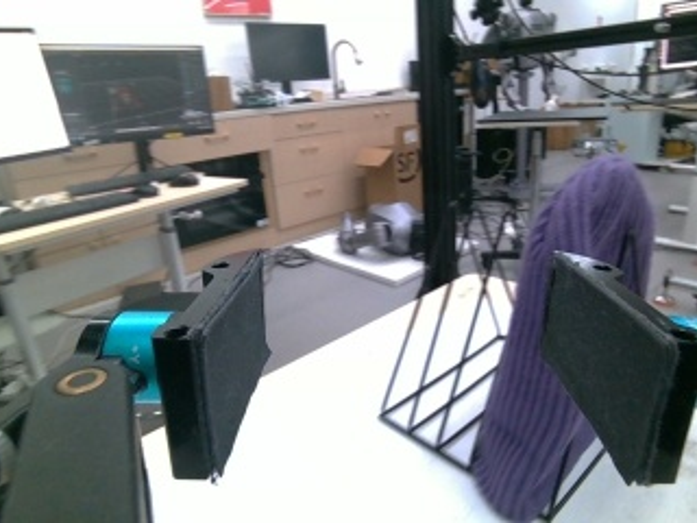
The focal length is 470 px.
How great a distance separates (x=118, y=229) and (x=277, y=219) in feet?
3.417

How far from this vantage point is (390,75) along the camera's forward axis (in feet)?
12.364

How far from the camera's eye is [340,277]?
240.8 centimetres

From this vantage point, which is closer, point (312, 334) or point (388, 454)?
point (388, 454)

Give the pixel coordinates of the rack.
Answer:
(449, 369)

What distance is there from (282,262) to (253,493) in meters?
2.356

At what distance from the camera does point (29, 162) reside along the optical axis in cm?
208.6

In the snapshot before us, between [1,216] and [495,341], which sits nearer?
[495,341]

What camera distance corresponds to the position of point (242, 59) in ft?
10.112

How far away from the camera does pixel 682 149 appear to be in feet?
13.701

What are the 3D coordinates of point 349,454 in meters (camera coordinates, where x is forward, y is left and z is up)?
(0.380, -0.001, -0.156)

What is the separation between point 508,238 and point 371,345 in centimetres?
239.5

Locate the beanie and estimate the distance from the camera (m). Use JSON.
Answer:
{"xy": [526, 369], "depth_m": 0.303}

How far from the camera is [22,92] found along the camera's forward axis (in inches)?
54.70

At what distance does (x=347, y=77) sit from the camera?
3.534 metres

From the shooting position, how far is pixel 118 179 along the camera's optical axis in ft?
5.642

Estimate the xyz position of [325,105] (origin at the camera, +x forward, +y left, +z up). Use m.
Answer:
(3.005, 0.143, 0.994)

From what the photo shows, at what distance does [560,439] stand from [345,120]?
3.018 metres

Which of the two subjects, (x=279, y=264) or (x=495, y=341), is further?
(x=279, y=264)
